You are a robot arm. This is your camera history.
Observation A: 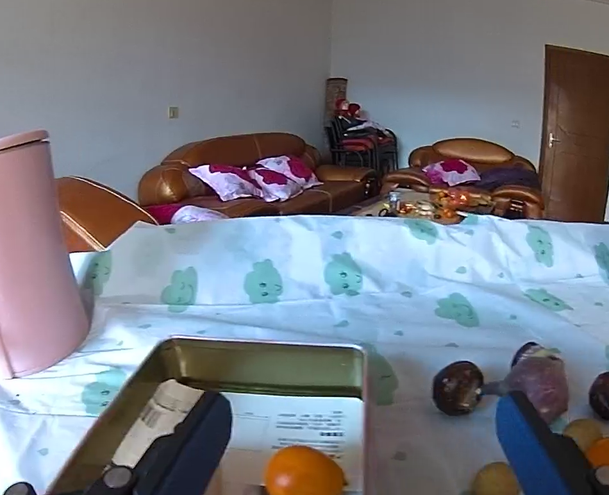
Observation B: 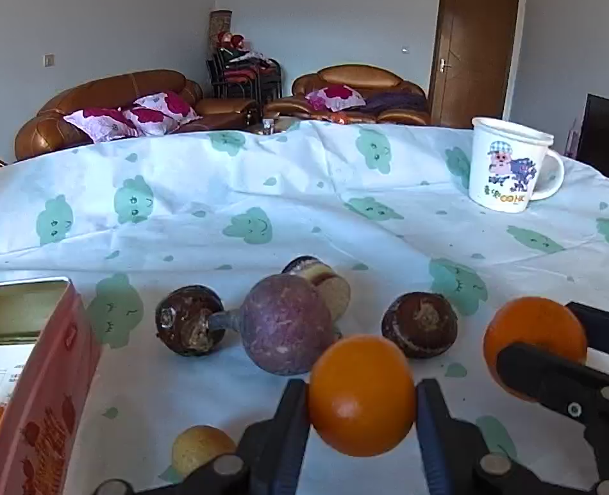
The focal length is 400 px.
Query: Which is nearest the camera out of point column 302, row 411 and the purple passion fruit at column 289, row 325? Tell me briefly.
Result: Point column 302, row 411.
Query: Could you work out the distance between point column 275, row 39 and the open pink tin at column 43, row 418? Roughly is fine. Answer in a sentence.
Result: It's about 4.7 m.
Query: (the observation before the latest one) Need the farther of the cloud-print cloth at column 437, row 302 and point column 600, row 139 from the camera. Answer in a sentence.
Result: Point column 600, row 139 is more distant.
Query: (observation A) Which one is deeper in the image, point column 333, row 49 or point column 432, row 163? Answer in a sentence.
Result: That's point column 333, row 49.
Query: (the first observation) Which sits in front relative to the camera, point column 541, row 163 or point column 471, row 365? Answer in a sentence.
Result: The closer one is point column 471, row 365.
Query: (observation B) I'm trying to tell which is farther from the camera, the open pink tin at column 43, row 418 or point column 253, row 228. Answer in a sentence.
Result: Point column 253, row 228 is deeper.
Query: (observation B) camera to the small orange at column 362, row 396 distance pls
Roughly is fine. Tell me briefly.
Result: 0.1 m, roughly.
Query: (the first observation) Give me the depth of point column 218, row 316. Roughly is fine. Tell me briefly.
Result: Roughly 0.4 m from the viewpoint.
